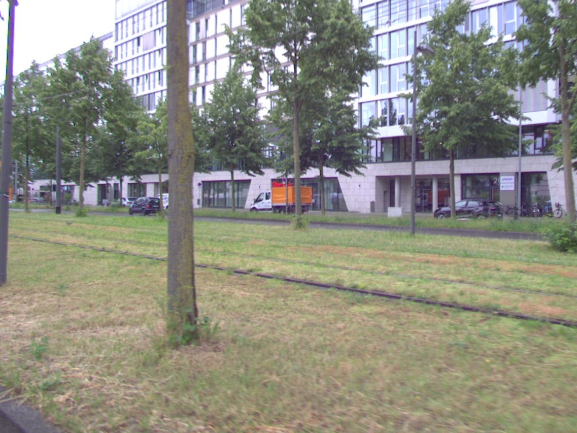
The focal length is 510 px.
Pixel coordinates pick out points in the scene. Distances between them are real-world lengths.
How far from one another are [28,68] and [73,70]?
34.7 feet

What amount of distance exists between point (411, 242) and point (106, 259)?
764 cm

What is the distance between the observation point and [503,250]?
39.9ft

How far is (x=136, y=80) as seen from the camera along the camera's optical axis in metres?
77.3

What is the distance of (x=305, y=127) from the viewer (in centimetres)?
3598

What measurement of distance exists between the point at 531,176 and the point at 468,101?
49.4ft

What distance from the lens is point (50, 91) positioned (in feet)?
109

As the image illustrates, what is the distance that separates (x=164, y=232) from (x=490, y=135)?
1636 centimetres

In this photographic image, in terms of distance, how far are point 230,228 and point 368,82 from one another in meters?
7.71

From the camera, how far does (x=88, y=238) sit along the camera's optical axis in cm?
1588

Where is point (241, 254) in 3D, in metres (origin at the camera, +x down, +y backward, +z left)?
(0.78, -11.33, 1.00)

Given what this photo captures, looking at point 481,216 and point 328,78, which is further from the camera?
point 481,216

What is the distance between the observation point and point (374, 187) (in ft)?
156

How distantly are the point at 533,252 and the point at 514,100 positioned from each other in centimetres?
1516

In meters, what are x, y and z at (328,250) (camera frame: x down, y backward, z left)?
(0.78, -12.22, -0.98)

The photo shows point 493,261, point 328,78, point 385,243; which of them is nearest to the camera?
point 493,261

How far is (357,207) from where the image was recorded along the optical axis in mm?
49243

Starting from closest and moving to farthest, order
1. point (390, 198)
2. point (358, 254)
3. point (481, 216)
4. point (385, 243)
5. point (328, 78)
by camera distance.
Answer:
point (358, 254), point (385, 243), point (328, 78), point (481, 216), point (390, 198)

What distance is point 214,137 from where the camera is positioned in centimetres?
4031

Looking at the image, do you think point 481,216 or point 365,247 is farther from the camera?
point 481,216

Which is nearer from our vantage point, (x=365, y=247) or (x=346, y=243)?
(x=365, y=247)

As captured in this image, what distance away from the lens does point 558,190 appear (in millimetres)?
35163

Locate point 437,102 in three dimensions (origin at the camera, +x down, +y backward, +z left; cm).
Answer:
(-550, -2424, -740)
